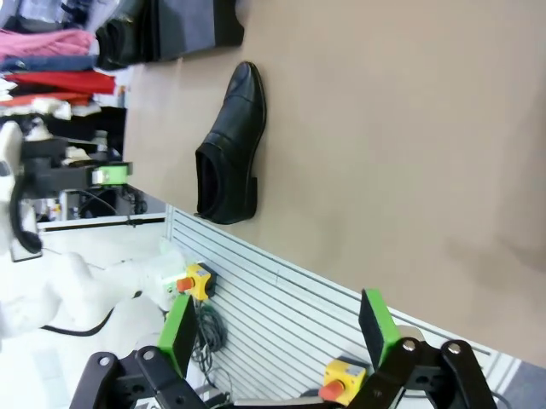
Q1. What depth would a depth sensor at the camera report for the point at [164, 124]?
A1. 72.9 centimeters.

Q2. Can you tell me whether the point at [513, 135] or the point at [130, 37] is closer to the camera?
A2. The point at [513, 135].

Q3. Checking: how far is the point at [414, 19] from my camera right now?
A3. 31.3 centimeters.

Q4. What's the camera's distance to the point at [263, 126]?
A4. 49.3 centimeters.

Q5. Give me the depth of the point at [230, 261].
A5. 80.2 centimeters.

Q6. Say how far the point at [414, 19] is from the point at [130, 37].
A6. 60.5 centimeters.

